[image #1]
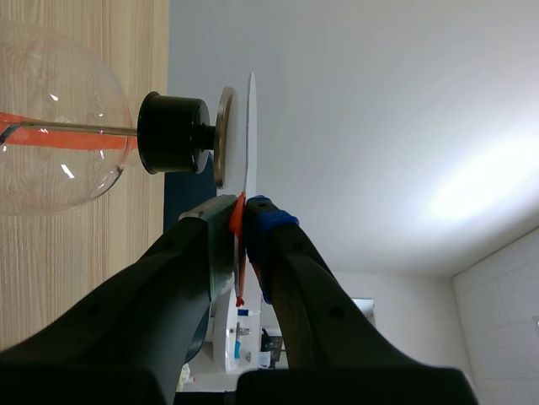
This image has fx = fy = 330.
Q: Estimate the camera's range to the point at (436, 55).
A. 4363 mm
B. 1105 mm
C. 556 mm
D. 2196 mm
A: B.
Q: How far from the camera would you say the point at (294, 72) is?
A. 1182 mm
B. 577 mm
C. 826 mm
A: A.
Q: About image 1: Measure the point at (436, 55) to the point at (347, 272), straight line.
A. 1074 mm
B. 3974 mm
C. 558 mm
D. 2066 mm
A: D.
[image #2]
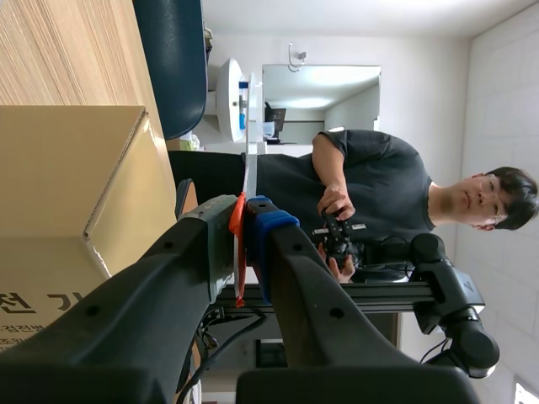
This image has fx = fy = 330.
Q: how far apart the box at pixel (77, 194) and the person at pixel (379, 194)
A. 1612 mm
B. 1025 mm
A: B.
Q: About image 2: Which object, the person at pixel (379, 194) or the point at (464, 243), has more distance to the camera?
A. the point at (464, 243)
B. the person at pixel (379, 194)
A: A.
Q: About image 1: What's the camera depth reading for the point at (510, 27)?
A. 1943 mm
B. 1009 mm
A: B.
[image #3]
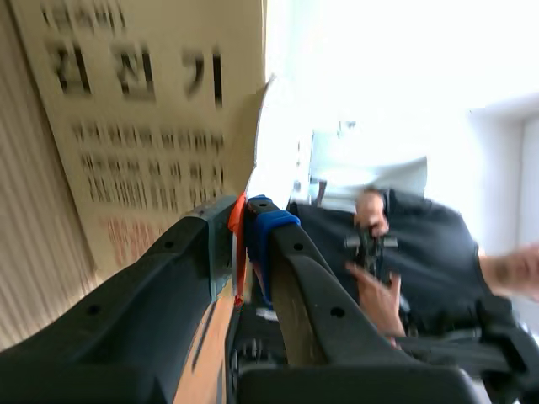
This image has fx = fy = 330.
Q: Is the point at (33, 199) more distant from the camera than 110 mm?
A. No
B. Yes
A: B.
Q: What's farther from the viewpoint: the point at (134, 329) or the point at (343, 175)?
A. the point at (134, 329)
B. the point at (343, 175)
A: B.
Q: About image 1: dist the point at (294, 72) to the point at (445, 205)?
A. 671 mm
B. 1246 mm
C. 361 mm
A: B.
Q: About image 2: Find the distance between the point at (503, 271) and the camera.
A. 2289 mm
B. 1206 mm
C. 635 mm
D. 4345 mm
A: A.
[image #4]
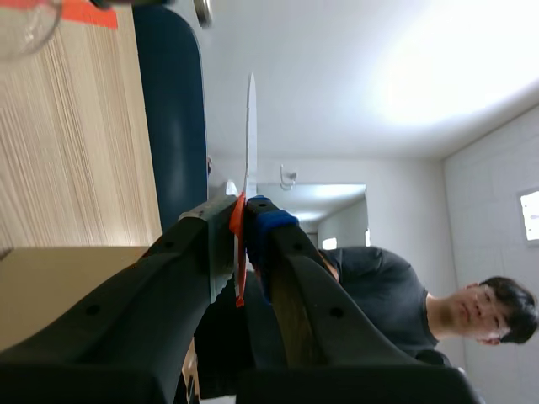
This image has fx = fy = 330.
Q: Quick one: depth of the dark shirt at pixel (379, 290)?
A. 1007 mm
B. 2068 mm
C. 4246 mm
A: A.
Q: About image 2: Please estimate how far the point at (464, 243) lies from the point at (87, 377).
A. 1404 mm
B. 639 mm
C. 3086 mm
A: C.
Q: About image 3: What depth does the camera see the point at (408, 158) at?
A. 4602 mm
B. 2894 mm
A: B.
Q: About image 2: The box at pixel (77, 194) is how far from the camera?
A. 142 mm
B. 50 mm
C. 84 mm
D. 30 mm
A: A.
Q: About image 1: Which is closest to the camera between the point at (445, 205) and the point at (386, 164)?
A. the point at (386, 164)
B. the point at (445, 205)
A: A.
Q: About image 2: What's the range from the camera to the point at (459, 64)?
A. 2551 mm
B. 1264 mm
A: A.
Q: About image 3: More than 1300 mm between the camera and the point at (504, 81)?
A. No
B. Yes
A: B.
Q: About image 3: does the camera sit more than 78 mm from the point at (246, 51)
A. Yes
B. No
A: A.
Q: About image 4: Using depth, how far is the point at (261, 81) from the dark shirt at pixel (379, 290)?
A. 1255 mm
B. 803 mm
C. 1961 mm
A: A.
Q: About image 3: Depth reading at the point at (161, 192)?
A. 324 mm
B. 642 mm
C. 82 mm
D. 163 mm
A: D.
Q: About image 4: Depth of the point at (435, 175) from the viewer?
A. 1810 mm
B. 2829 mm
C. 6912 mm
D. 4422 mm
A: B.
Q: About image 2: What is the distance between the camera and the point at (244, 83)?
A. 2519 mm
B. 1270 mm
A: A.
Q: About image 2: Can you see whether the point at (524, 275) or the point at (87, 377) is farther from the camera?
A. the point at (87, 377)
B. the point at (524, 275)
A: B.
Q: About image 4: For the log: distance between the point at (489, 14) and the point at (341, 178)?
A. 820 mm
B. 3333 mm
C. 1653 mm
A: C.
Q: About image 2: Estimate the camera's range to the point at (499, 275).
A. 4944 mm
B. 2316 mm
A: B.
